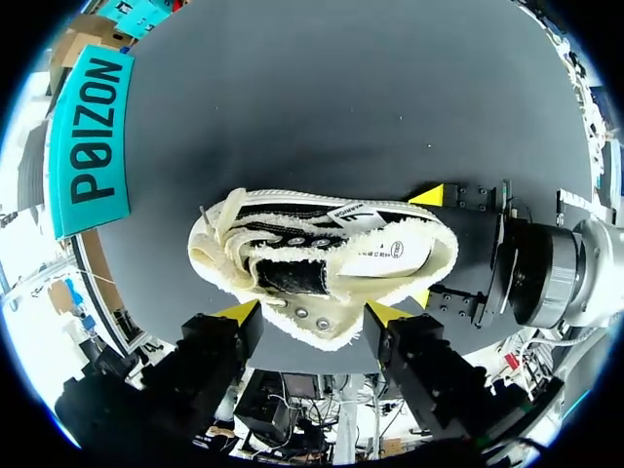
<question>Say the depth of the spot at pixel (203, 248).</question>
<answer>About 12.3 cm</answer>
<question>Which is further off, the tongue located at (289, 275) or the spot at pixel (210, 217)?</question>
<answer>The spot at pixel (210, 217)</answer>
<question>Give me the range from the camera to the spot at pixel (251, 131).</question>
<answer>About 19.3 cm</answer>
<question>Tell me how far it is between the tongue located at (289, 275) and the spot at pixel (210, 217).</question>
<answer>About 10.3 cm</answer>
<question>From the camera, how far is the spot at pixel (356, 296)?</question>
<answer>About 16.1 cm</answer>
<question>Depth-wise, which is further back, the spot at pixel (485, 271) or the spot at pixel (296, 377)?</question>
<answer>The spot at pixel (296, 377)</answer>
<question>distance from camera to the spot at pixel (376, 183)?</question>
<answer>About 18.7 cm</answer>
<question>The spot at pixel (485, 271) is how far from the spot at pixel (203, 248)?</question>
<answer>About 29.7 cm</answer>
